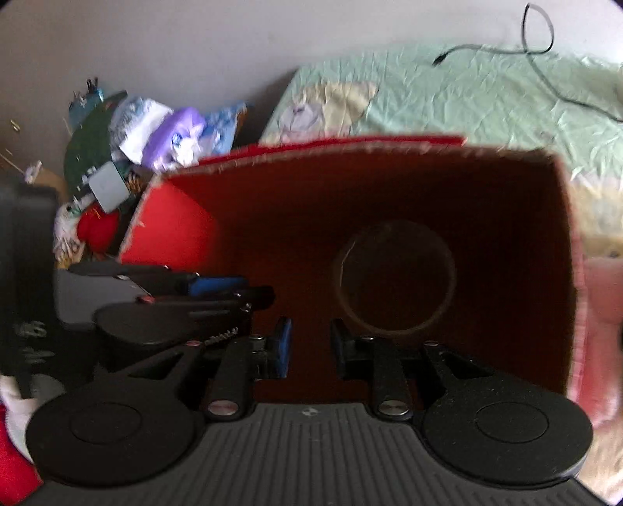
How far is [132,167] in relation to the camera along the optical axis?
44.8cm

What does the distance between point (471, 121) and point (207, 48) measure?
1.593 ft

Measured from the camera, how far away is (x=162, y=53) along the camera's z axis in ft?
1.449

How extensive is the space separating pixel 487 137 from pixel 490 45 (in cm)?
22.8

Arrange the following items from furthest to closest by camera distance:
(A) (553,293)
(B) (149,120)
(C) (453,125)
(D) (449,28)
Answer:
(B) (149,120), (D) (449,28), (C) (453,125), (A) (553,293)

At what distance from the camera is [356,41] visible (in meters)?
0.388

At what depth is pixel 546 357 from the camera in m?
0.106

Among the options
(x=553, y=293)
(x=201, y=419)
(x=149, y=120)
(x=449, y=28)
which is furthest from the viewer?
(x=149, y=120)

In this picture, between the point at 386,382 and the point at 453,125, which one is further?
the point at 453,125

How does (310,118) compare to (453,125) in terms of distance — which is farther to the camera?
(310,118)

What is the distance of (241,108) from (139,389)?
0.598 meters

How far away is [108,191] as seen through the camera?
418 mm

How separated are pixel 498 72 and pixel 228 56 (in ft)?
1.539

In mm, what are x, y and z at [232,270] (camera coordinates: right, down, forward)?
(-77, 18, 281)

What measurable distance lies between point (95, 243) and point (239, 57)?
1.490 ft

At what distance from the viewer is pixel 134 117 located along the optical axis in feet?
1.516

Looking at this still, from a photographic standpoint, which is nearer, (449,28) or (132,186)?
(449,28)

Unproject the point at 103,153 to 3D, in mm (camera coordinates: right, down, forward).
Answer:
(-398, -190, 429)

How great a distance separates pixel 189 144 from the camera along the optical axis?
0.490m

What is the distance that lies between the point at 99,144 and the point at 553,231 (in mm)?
660

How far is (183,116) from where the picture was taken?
1.609 feet

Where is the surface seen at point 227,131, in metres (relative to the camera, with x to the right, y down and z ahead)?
(-0.154, -0.224, 0.492)

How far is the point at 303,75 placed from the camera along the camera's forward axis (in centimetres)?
42.3
